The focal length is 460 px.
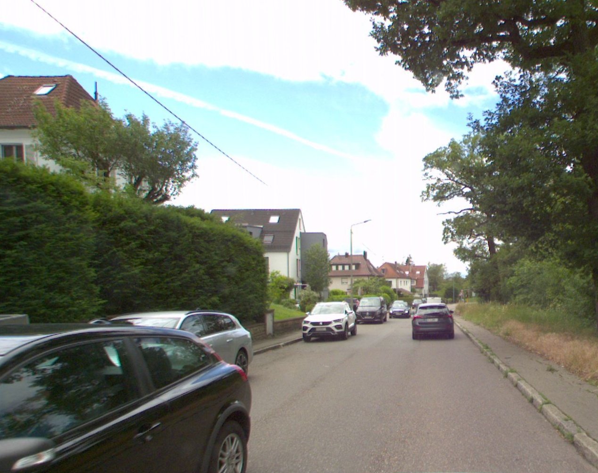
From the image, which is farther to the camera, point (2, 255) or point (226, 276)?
point (226, 276)

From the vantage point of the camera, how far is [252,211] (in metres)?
67.1

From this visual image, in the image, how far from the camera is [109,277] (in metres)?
12.3

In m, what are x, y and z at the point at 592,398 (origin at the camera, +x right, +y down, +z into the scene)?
(4.20, 2.28, 5.58)

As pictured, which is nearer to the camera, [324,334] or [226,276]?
[226,276]

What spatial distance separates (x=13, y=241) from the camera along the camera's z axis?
9.19 m

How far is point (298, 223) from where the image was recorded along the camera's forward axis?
64.6 metres

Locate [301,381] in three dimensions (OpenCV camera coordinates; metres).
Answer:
(0.08, 2.93, 9.53)

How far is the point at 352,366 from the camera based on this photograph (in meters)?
11.3

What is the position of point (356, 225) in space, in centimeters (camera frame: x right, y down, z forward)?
(512, -94, 4011)

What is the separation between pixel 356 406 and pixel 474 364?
5126 mm

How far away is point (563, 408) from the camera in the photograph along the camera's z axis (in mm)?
5127

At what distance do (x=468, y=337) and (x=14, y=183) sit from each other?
603 inches

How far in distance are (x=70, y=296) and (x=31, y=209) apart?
179 centimetres

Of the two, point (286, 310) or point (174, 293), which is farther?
point (286, 310)

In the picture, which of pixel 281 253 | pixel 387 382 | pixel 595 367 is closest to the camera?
pixel 595 367

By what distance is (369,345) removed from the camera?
1667 cm

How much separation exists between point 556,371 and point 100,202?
1093 centimetres

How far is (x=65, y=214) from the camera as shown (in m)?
10.4

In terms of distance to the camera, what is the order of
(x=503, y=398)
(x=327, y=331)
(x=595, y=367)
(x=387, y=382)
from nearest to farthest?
(x=503, y=398), (x=595, y=367), (x=387, y=382), (x=327, y=331)

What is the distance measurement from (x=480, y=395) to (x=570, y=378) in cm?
196

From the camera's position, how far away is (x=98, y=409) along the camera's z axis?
3.03m

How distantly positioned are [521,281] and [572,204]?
21937 mm
